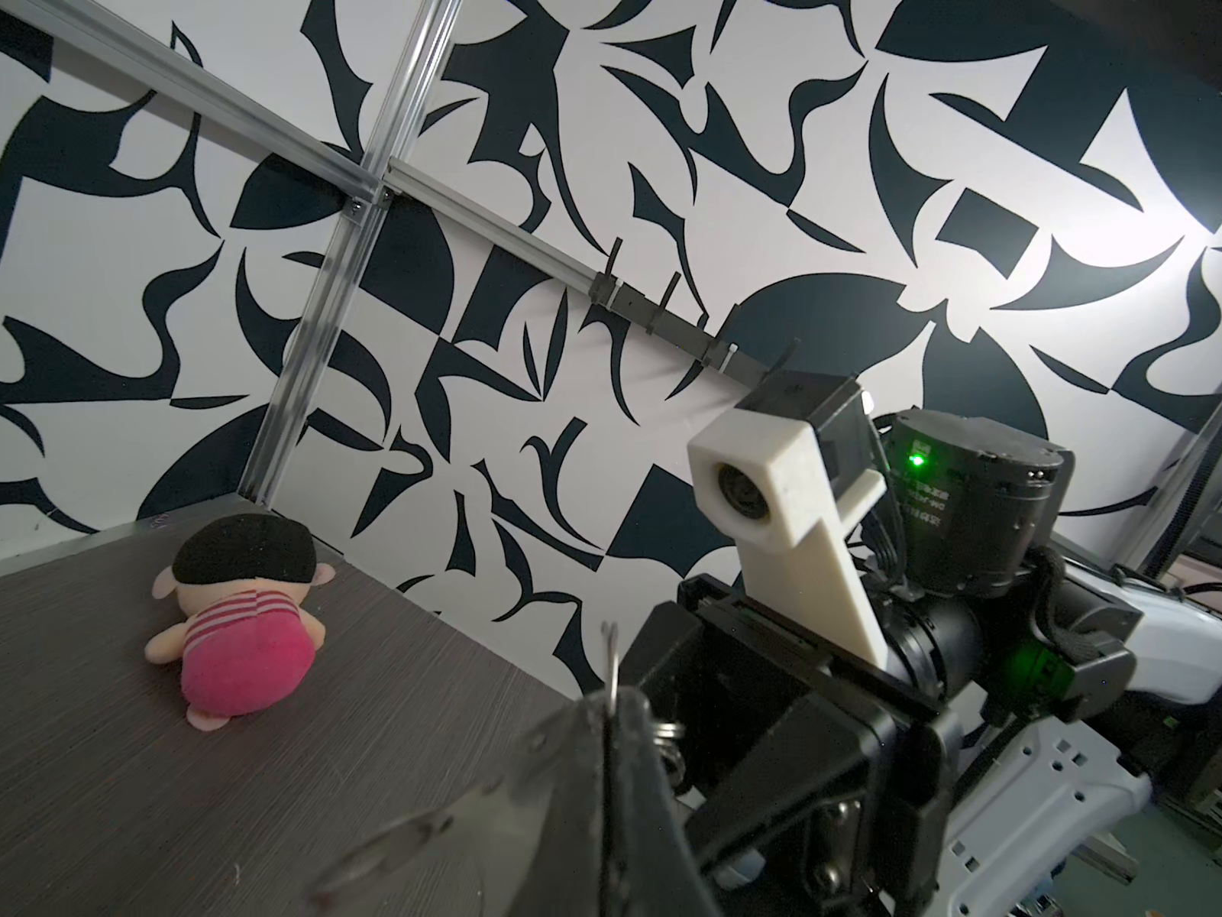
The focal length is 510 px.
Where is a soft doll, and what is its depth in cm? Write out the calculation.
Pixel: (242, 575)
Opposite edges: (189, 538), (292, 690)
Apparent size = √((292 − 189)² + (690 − 538)²) = 184 px
Actual size ≈ 17.0 cm
Depth = focal length × actual size ÷ apparent size = 510 × 17.0 ÷ 184 = 47.1 cm
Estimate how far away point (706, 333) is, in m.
0.644
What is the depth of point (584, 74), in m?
0.624
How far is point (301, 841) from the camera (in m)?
0.371
